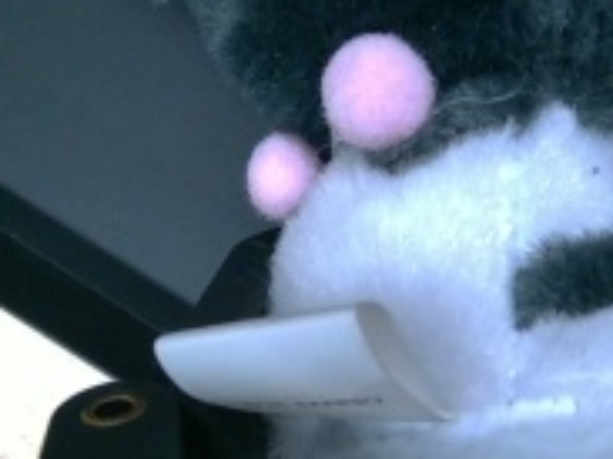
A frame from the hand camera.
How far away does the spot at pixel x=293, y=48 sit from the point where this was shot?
The camera is 67 mm from the spot at pixel x=293, y=48.

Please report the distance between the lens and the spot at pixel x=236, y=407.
Around 73 mm.

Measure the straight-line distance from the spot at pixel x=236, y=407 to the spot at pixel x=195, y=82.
The distance is about 94 mm.

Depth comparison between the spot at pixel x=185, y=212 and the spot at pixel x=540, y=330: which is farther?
Probably the spot at pixel x=185, y=212.

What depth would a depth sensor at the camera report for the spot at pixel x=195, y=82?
It's about 153 mm away.

